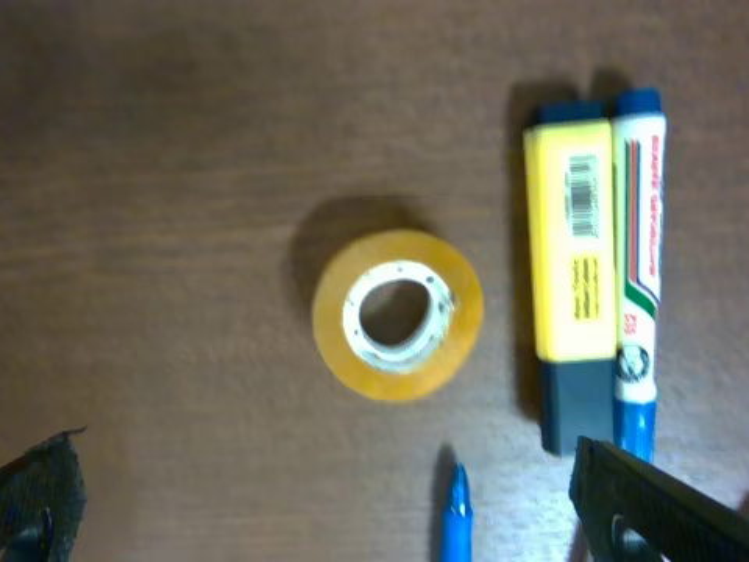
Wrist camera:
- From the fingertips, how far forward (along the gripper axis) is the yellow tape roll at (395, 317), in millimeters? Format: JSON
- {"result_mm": 89}
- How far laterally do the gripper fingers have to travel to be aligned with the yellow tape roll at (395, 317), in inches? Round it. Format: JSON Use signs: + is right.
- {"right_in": 1}
